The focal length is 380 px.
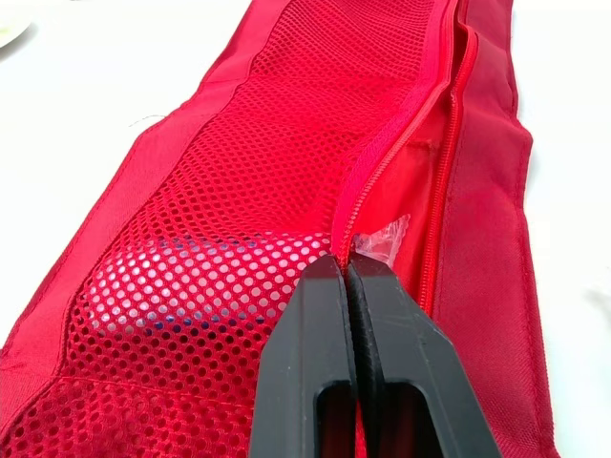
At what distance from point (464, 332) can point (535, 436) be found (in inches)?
1.26

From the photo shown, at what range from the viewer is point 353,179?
11.9 cm

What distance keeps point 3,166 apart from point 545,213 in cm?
25.6

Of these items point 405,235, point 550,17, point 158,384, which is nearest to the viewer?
point 158,384

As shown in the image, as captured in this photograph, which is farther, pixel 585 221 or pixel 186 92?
pixel 186 92

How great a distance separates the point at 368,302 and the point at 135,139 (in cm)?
16.6

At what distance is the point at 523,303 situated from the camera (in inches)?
4.97

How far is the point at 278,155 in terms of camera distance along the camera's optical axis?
0.149 metres

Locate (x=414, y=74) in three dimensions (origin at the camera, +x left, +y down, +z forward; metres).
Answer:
(-0.051, -0.073, 0.176)

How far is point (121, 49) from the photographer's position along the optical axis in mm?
251

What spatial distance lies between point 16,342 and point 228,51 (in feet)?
0.596

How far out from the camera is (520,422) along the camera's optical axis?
0.104 metres

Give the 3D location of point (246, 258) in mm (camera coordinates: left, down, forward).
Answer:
(18, 9, 116)

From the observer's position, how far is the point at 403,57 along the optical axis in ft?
0.602

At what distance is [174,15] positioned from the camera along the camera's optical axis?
0.273 metres

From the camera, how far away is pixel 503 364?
11.3 centimetres

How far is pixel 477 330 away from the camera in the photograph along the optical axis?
0.119m

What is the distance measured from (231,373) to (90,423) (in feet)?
0.128

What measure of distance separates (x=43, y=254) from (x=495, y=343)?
0.172 m

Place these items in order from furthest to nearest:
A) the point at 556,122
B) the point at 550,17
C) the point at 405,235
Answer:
1. the point at 550,17
2. the point at 556,122
3. the point at 405,235

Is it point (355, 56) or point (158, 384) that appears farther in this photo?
point (355, 56)

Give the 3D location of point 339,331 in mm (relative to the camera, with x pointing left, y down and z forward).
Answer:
(-6, 17, 64)
